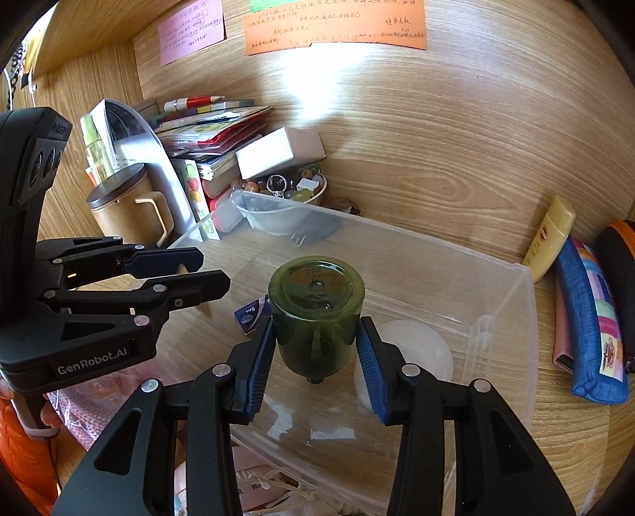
Estimate the dark green bottle's real width, not how big it looks in the image. In cm, please. 3.7 cm
Which one's further back, the dark green bottle or the white round lid? the white round lid
